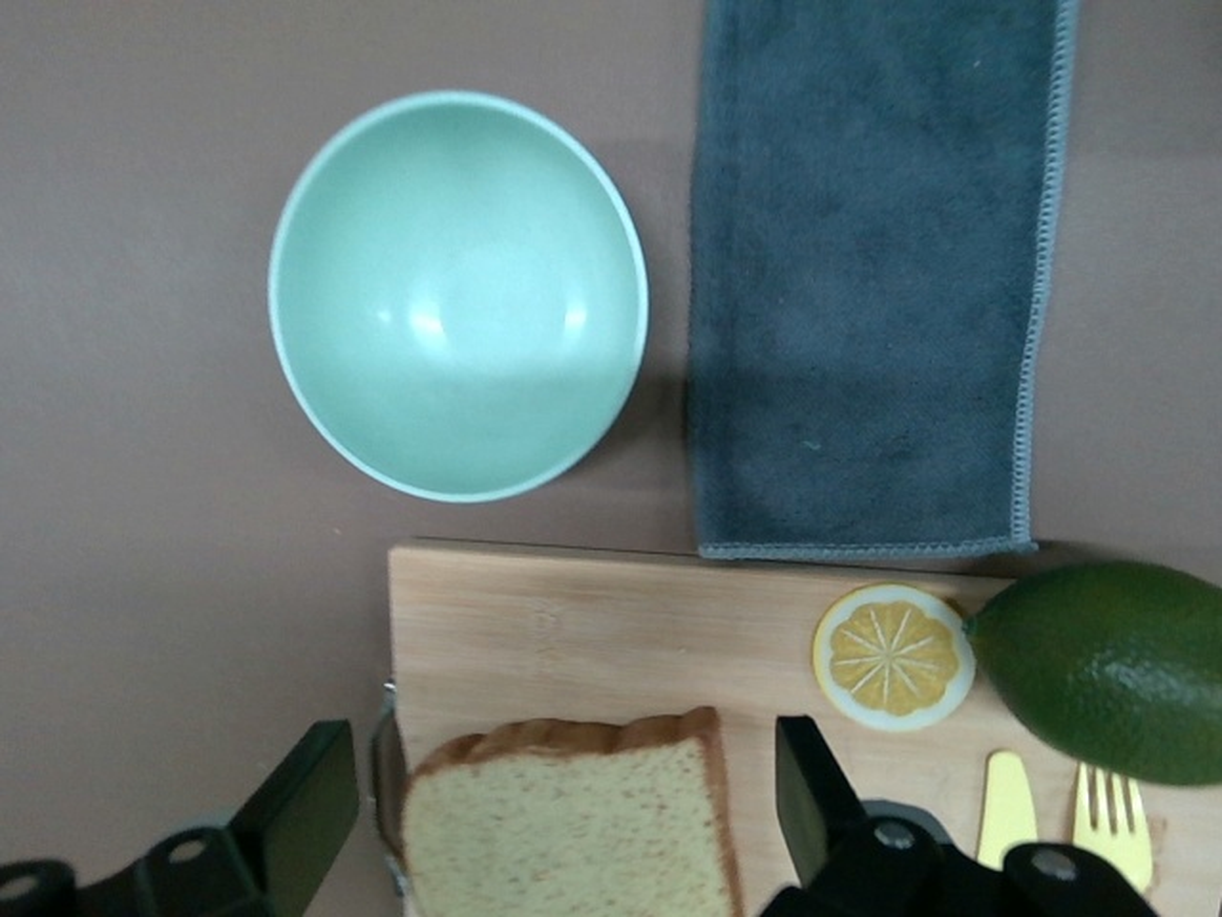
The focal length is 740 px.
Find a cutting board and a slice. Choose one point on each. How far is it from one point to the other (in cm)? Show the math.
Cutting board: at (506, 635), depth ≈ 31.0 cm
Slice: at (537, 816), depth ≈ 30.4 cm
Difference in the image plane ≈ 7.5 cm
Depth difference = 31.0 - 30.4 = 0.6 cm
Straight-line distance = √(difference in the image plane² + depth difference²) = √(7.5² + 0.6²) = 7.5 cm
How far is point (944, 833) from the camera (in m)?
0.283
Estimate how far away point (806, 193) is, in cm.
26.3
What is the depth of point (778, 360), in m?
0.276
